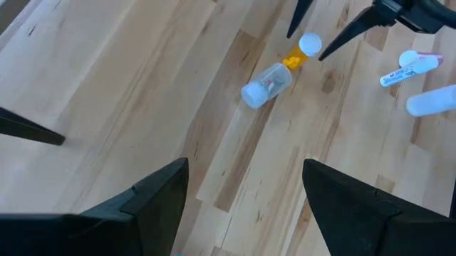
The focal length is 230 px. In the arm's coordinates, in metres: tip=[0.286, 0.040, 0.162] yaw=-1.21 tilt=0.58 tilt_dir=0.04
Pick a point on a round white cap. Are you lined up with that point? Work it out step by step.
Round white cap: pixel (409, 57)
Spot straight below the gripper: (208, 174)
Error right in the image ≈ 0.311 m
Error up in the image ≈ 0.181 m
Image right, in the arm's axes = (cos(yaw), sin(yaw)) = (cos(-1.21), sin(-1.21)) = (0.353, -0.936)
Image up, in the arm's axes = (-sin(yaw), cos(yaw)) = (0.936, 0.353)
Move = error right × image right + error up × image up = 0.311 × (0.353, -0.936) + 0.181 × (0.936, 0.353) = (0.279, -0.227) m
Target = tip + move = (0.286, 0.040) + (0.279, -0.227) = (0.565, -0.187) m
Length of the move = √(0.279² + (-0.227)²) = 0.360 m
Lined up (within 0.02 m)? 0.360 ≥ 0.02, so no
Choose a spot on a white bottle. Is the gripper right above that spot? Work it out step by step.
White bottle: pixel (436, 102)
Spot straight below the gripper: (208, 174)
Error right in the image ≈ 0.314 m
Error up in the image ≈ 0.099 m
Image right, in the arm's axes = (cos(yaw), sin(yaw)) = (cos(-1.21), sin(-1.21)) = (0.353, -0.936)
Image up, in the arm's axes = (-sin(yaw), cos(yaw)) = (0.936, 0.353)
Move = error right × image right + error up × image up = 0.314 × (0.353, -0.936) + 0.099 × (0.936, 0.353) = (0.204, -0.259) m
Target = tip + move = (0.286, 0.040) + (0.204, -0.259) = (0.490, -0.219) m
Length of the move = √(0.204² + (-0.259)²) = 0.330 m
Lined up (within 0.02 m)? 0.330 ≥ 0.02, so no
